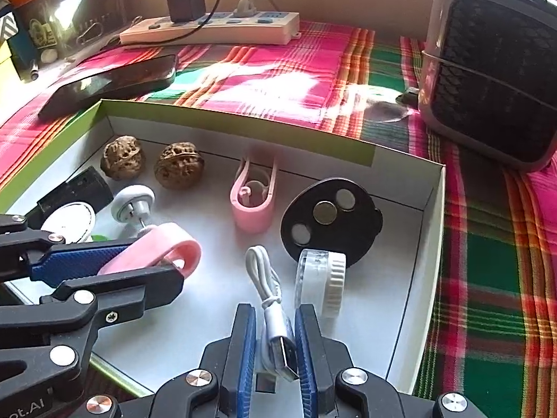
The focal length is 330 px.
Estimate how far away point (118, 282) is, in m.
0.11
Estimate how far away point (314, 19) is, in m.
0.43
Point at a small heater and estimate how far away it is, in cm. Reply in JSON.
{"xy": [505, 69], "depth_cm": 14.7}
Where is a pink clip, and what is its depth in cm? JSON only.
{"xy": [251, 196], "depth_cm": 17.0}
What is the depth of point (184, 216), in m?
0.18
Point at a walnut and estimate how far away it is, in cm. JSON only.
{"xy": [177, 169], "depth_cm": 17.5}
